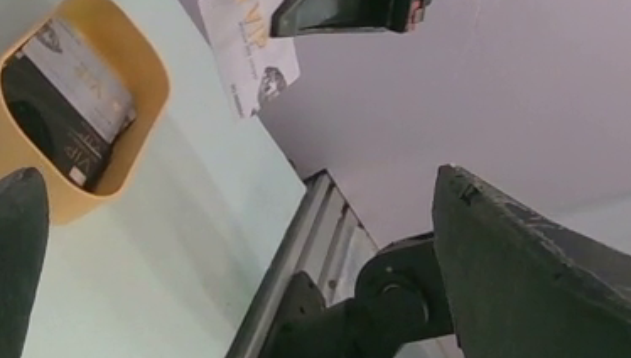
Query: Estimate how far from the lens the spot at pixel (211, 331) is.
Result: Maybe 0.508 m.
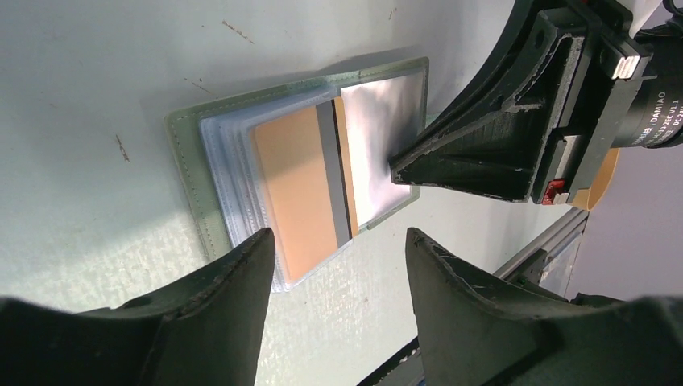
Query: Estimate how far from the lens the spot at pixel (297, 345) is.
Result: Maybe 0.232 m.
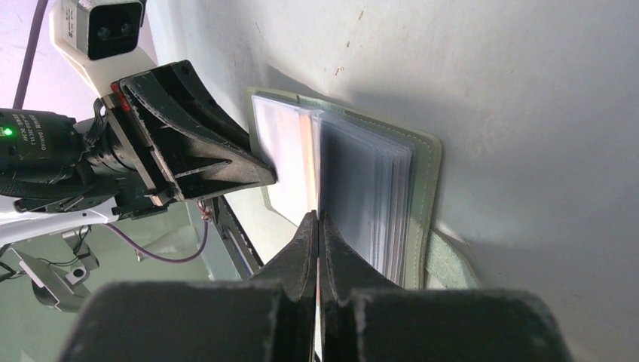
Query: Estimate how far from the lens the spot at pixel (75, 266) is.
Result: Maybe 0.939 m.
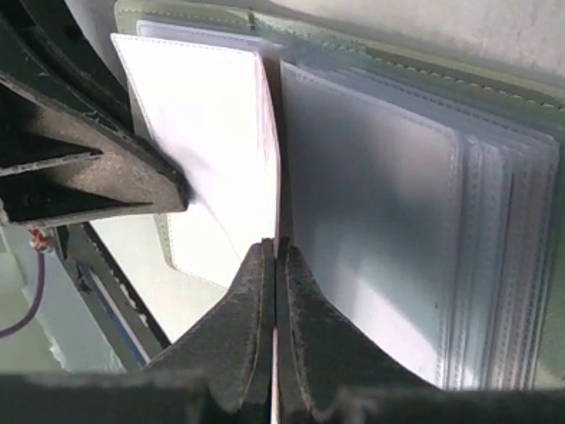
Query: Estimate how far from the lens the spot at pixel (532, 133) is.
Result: Maybe 0.109 m.
